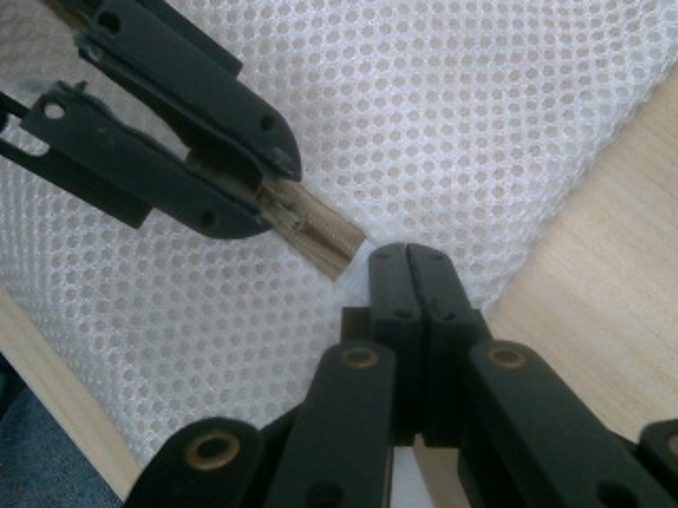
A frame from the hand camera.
camera-to-surface at (x=229, y=269) distance (inches)	4.4
distance camera to the surface at (x=284, y=37) (inches)	4.6
camera proximity the surface at (x=414, y=257) vs the surface at (x=24, y=460)	surface at (x=414, y=257)
